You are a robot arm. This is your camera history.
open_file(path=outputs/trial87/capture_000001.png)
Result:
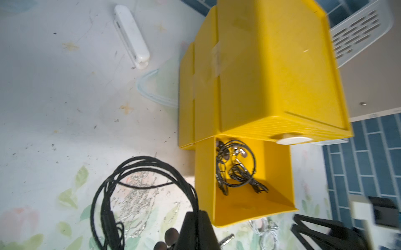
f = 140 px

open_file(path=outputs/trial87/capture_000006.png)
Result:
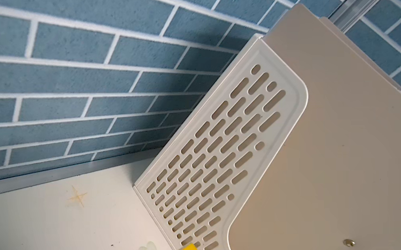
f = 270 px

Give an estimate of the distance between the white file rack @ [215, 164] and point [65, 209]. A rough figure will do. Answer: Looks like 21 centimetres.
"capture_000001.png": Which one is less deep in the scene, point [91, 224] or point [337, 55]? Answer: I'd say point [91, 224].
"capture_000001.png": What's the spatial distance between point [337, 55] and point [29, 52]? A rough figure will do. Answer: Roughly 67 centimetres.
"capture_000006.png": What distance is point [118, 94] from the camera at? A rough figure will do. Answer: I'd say 36 centimetres.
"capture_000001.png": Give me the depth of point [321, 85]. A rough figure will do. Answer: Roughly 19 centimetres from the viewpoint.
